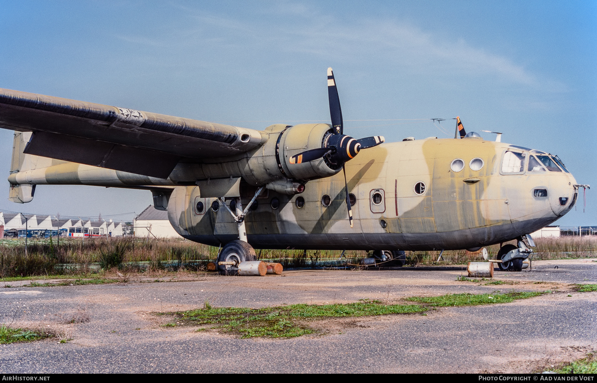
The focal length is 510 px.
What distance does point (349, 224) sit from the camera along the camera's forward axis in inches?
671

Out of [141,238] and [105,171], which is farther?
[141,238]

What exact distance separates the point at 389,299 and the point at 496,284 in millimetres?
3832

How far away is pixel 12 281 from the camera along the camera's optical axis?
1502cm

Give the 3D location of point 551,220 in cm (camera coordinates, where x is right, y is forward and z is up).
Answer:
(730, 1476, -82)

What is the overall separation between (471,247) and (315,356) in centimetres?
1212

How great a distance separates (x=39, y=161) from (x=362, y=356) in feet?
73.1

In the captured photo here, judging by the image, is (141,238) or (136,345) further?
(141,238)

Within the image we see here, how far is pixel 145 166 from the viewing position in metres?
17.6

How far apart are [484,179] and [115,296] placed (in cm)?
1061

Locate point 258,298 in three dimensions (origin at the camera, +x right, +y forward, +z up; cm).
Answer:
(-79, 1013, -212)

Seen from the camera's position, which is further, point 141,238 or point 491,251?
point 141,238

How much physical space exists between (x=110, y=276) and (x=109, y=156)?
384 centimetres

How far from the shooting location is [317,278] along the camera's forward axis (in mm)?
14930

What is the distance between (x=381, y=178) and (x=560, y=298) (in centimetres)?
781

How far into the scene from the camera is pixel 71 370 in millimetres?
4766

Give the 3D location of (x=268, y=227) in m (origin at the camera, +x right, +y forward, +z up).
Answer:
(-1.10, 18.88, -1.33)

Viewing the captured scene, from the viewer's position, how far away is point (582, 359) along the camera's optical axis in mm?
4934

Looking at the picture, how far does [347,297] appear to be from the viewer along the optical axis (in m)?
10.1

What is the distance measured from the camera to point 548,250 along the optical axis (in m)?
32.5

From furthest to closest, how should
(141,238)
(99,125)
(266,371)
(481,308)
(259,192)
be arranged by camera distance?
(141,238) > (259,192) > (99,125) > (481,308) > (266,371)

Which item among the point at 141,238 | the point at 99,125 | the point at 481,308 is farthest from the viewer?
the point at 141,238

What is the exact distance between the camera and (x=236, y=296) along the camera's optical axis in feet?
34.3
